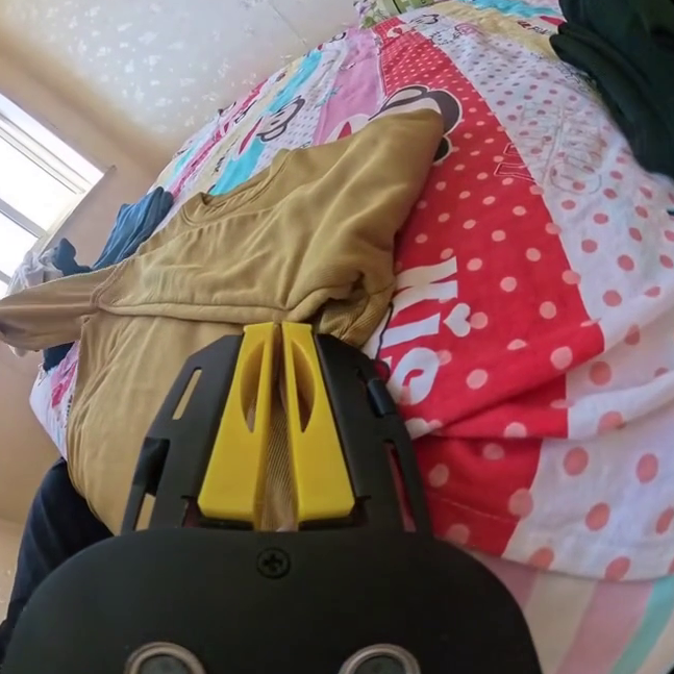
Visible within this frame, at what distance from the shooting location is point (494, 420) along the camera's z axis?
0.079m

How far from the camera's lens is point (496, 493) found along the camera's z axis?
72 millimetres

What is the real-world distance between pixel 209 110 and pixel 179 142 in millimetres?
312

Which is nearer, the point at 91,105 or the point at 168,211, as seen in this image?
the point at 168,211

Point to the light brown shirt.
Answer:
(261,245)

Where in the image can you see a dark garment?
(658,89)

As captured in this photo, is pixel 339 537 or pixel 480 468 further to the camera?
pixel 480 468

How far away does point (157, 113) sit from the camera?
1.138 metres

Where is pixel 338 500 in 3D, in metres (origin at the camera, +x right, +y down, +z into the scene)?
(0.002, 0.037, 0.062)

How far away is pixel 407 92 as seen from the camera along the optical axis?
269 mm

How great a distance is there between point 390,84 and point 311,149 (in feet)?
0.575

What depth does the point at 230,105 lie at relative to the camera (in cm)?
111.9

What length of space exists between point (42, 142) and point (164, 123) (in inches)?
32.51

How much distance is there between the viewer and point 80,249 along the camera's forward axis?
1125 mm

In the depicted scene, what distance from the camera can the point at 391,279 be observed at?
14.3cm

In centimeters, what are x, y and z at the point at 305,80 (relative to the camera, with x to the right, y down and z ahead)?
(-4.3, -65.6, 58.4)

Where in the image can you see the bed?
(565, 328)

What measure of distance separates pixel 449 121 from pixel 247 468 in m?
0.278

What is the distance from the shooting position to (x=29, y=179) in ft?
2.997

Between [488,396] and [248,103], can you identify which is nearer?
[488,396]
